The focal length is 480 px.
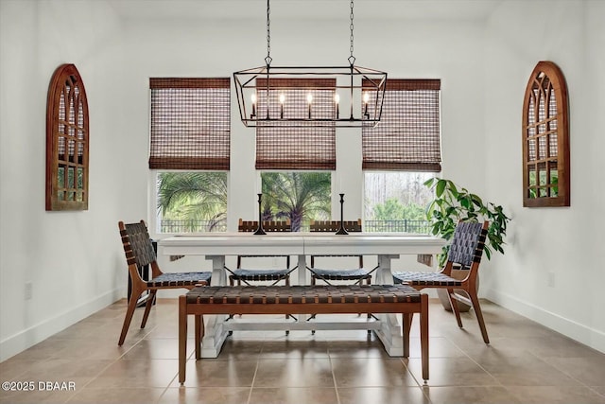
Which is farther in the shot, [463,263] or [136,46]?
[136,46]

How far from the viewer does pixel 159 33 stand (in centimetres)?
555

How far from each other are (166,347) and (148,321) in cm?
93

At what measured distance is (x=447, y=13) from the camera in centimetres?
537

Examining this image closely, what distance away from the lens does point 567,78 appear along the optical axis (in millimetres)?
3836

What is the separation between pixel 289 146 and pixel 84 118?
216 centimetres

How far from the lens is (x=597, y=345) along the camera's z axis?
3.39 metres

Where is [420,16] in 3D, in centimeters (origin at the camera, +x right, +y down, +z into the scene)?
(133, -210, 544)

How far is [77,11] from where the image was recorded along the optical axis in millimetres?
4414

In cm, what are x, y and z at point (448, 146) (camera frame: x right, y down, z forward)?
(169, -65, 557)

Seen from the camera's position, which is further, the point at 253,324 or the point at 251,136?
the point at 251,136

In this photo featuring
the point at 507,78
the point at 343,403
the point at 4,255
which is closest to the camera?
the point at 343,403

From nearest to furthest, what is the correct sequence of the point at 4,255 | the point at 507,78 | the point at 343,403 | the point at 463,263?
1. the point at 343,403
2. the point at 4,255
3. the point at 463,263
4. the point at 507,78

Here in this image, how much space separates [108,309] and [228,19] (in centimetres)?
341

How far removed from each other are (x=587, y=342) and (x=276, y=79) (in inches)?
157

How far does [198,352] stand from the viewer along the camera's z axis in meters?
3.20

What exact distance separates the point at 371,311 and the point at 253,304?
69 cm

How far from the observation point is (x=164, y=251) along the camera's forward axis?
3.30 m

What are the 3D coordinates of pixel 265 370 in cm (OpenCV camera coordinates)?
(-23, 104, 296)

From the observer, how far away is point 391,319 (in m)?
3.34

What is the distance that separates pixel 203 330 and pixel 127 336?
0.61 meters

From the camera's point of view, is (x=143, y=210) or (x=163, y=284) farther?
(x=143, y=210)

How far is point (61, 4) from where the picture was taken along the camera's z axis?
4105mm
